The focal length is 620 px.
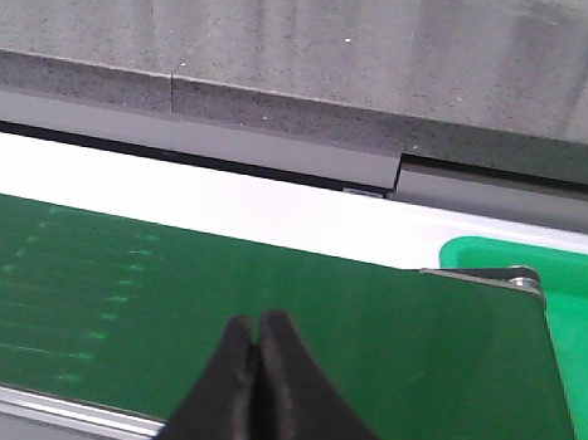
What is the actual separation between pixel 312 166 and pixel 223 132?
9.3 centimetres

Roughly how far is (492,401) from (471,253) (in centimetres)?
18.7

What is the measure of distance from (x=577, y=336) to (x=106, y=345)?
34.6 centimetres

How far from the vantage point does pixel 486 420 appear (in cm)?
32.7

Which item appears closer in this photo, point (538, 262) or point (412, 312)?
point (412, 312)

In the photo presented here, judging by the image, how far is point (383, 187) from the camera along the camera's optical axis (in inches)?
23.91

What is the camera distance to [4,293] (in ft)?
1.169

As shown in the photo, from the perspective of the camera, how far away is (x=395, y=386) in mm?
337

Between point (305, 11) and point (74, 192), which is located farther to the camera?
point (305, 11)

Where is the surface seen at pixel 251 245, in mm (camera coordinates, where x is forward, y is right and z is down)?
(418, -29, 17)

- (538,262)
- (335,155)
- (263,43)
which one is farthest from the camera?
(263,43)

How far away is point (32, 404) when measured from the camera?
12.13 inches

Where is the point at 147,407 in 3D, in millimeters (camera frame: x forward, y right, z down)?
(308, -72, 93)

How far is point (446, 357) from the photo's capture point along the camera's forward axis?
35.8 cm

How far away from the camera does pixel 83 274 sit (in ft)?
1.238

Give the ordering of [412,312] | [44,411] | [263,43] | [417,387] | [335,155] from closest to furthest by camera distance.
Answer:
[44,411]
[417,387]
[412,312]
[335,155]
[263,43]

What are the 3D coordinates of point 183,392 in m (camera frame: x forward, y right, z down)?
(0.318, -0.057, 0.088)

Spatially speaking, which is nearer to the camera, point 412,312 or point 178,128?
point 412,312

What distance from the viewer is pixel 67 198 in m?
0.545

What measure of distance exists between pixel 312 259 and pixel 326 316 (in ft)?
0.167

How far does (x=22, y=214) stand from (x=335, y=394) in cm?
38.3

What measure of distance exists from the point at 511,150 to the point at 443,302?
0.213 m

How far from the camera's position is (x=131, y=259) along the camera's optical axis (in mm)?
393
